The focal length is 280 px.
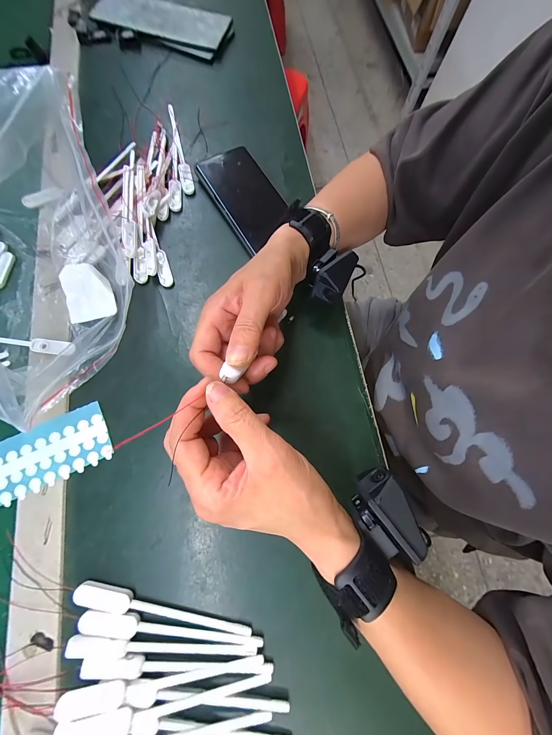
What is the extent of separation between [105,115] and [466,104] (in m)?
0.435

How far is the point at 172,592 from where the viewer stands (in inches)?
9.26

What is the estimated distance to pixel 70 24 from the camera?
0.418m

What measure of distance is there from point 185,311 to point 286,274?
142 mm

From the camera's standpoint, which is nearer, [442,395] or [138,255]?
[442,395]

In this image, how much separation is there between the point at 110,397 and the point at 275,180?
0.326 m

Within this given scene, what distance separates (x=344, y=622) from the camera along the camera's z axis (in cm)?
16.8

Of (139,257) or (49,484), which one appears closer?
(49,484)

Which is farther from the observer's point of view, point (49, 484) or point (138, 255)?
point (138, 255)

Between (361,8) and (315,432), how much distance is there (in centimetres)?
234.7

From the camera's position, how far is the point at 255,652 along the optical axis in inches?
8.79

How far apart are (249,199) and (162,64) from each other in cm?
29.0

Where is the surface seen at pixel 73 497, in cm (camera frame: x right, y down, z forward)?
(-18.5, 11.9, 25.3)

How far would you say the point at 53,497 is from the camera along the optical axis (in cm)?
25.1

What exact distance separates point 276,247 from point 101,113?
371 mm

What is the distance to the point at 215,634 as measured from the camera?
0.743 feet

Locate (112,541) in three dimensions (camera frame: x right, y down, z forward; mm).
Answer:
(-144, 153, 244)

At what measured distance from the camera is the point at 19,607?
0.229 m

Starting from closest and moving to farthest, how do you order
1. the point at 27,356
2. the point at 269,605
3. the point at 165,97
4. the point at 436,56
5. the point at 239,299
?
1. the point at 239,299
2. the point at 269,605
3. the point at 27,356
4. the point at 165,97
5. the point at 436,56

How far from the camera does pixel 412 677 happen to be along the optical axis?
6.89 inches

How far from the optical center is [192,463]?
6.48 inches

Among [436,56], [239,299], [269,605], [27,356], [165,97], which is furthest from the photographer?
[436,56]

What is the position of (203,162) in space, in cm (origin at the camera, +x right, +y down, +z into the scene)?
(-9.4, -26.6, 35.9)
